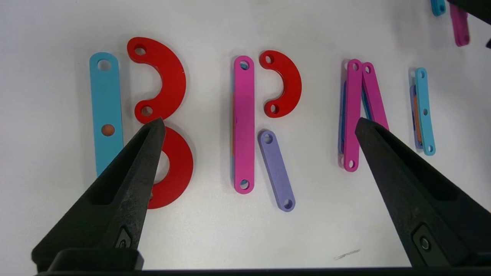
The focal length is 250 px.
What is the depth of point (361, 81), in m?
0.290
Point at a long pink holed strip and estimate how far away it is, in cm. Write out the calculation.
Pixel: (244, 136)
Edge pixels: (244, 55), (244, 193)
Apparent span = 193 - 55 = 138 px
True span ≈ 13.1 cm
Depth = focal length * true span / apparent span = 250 * 13.1 / 138 = 23.7 cm
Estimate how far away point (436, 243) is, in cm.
7.3
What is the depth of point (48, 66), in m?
0.188
